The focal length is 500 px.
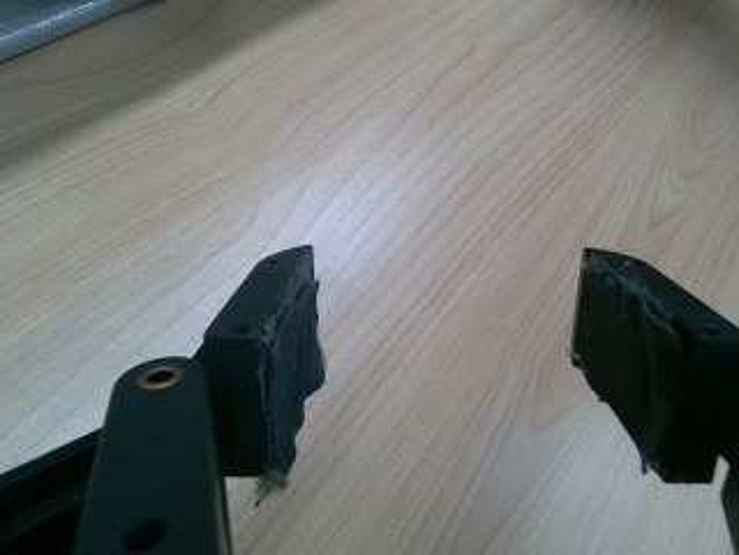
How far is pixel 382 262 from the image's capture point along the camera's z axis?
0.194 metres

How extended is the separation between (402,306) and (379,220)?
37 millimetres

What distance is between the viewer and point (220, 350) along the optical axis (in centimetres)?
7.3

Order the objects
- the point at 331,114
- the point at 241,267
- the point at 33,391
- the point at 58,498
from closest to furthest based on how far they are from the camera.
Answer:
1. the point at 58,498
2. the point at 33,391
3. the point at 241,267
4. the point at 331,114

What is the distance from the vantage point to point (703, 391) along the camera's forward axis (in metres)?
0.069

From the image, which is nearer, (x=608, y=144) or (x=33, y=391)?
(x=33, y=391)

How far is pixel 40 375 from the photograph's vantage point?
0.150 metres

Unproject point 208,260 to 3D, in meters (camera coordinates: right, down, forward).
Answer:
(-0.055, -0.006, 0.177)

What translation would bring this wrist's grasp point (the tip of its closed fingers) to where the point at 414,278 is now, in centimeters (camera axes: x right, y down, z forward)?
(0.1, -0.1, 8.3)

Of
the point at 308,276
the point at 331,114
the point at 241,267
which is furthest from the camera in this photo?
the point at 331,114

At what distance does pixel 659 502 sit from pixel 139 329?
0.634 feet

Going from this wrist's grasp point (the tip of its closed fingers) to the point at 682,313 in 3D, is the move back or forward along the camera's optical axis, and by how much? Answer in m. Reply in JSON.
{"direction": "back", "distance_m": 0.038}

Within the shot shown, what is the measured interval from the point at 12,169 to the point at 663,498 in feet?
0.850

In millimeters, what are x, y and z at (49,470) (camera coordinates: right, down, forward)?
(-40, 24, 65)

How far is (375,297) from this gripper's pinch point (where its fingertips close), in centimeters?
7.7

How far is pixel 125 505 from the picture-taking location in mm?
52

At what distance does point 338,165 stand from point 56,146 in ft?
0.330

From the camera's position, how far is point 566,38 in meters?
0.286

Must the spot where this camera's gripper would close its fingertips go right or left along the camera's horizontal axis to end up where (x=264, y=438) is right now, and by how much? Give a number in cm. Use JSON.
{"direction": "left", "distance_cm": 3.2}

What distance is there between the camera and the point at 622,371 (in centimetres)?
8.5

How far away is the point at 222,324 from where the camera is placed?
2.98 inches

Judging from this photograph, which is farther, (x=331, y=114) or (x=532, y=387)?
(x=331, y=114)

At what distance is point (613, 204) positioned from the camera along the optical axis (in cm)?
23.8

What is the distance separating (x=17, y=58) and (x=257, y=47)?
0.090 meters

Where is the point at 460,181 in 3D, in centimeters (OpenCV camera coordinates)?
(4.1, -4.2, 22.0)

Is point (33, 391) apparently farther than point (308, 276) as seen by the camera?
Yes
